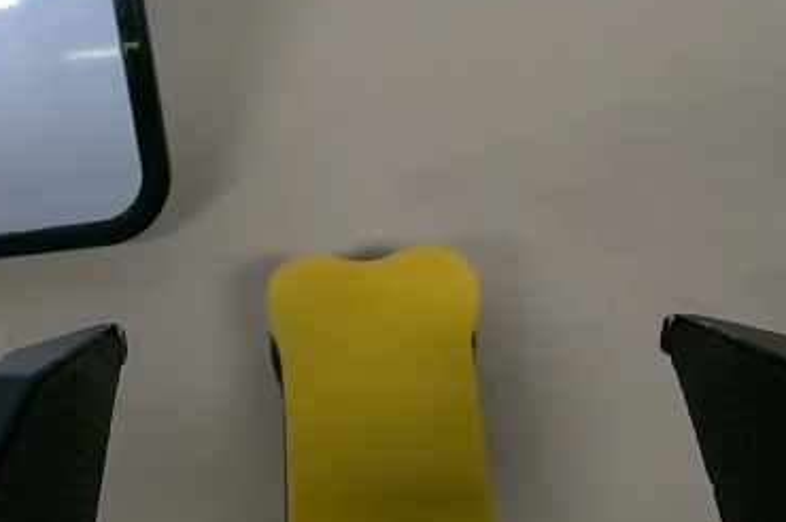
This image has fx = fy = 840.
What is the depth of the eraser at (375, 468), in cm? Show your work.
Real size ≈ 3.2 cm
Edge pixels: (285, 474), (487, 462)
Size in pixels = √((487 − 285)² + (474 − 462)²) = 202 px
Depth = focal length × real size / size in pixels = 840 × 3.2 / 202 = 13.3 cm
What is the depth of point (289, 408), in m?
0.140
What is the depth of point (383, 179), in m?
0.173
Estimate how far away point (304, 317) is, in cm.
14.7
